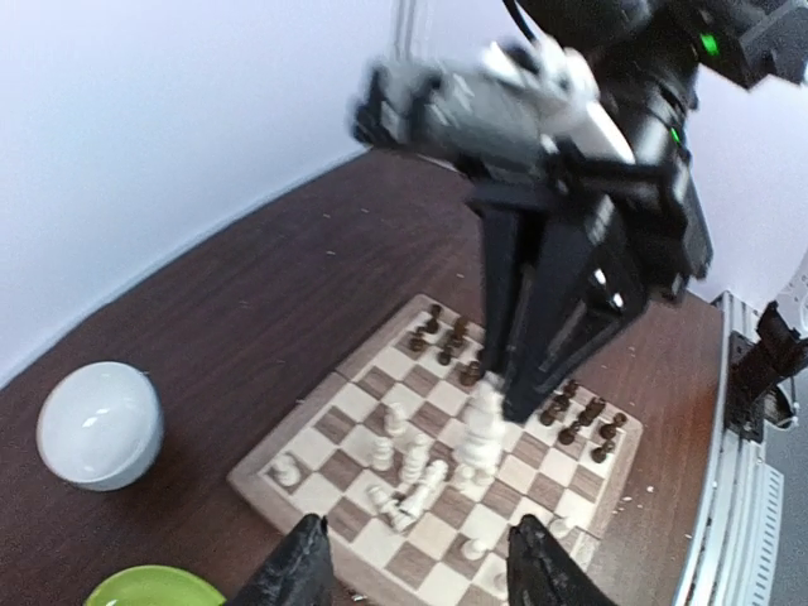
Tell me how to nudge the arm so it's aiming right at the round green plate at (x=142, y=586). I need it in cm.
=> 21.9 cm to the left and 21.0 cm down should do it.
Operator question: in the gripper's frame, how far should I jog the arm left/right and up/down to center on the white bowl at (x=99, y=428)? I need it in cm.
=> The sideways and vertical offset from the gripper's axis to the white bowl at (x=99, y=428) is 29.9 cm to the left and 13.9 cm down.
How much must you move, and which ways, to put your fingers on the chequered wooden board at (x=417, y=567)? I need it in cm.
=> It needs 0.1 cm to the left, 20.4 cm down and 11.7 cm forward.
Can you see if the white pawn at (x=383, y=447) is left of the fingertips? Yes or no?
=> Yes.
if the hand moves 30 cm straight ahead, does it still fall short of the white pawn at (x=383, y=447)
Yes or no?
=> No.
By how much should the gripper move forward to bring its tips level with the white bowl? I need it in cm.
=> 17.5 cm from the fingertips.
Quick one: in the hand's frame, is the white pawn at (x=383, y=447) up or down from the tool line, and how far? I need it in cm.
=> The TCP, moving up or down in the tool frame to center on the white pawn at (x=383, y=447), needs to go 13.7 cm down.
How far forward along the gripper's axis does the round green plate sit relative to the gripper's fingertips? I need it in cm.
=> Approx. 6.7 cm.
